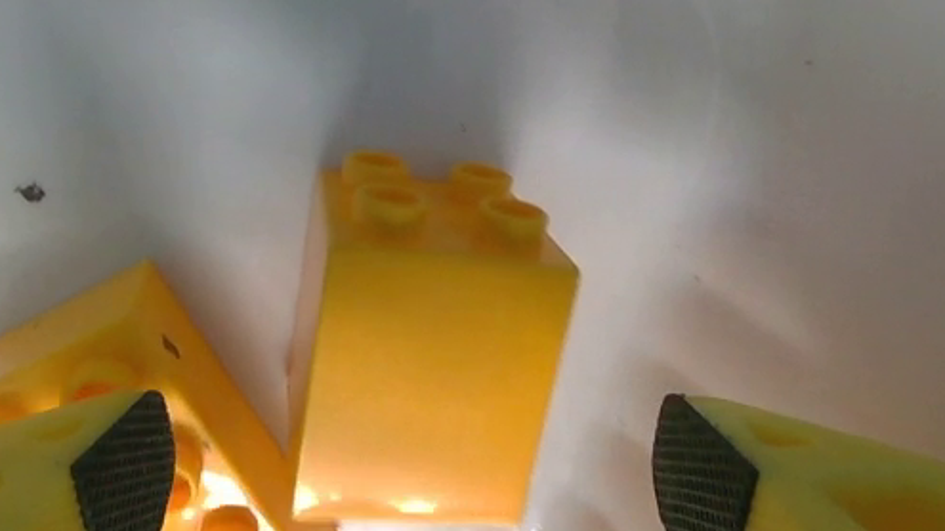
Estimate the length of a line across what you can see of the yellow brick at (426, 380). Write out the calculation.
True size ~ 4.8 cm
Edge pixels: (411, 517), (451, 174)
Apparent size = sqrt((451 - 411)**2 + (517 - 174)**2) = 345 px
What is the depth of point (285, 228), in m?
0.12
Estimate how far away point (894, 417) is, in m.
0.14
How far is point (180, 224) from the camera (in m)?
0.11
